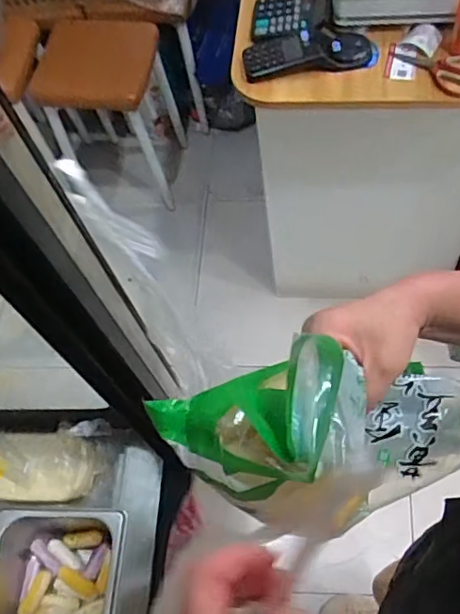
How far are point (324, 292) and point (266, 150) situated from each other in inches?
23.78

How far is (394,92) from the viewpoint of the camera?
3.189 ft

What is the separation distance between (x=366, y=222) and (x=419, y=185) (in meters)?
0.170

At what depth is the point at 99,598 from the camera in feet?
2.112

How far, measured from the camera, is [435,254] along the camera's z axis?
1444mm

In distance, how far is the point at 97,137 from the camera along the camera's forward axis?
2072mm

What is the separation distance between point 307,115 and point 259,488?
2.883ft

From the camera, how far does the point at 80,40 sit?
6.211 feet

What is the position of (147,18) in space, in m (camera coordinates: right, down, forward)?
(-0.218, -0.791, 1.793)

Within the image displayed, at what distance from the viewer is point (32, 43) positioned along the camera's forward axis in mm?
1909

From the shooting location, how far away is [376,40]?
40.79 inches

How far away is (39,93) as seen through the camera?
2101 millimetres

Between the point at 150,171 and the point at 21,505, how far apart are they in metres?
1.500

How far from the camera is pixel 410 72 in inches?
39.52

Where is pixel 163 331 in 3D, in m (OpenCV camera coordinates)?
(-0.050, 0.025, 0.451)

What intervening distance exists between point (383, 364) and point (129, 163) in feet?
5.953

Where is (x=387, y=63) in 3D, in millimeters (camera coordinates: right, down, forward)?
(277, -401, 1022)

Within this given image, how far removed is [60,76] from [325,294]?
3.641 ft
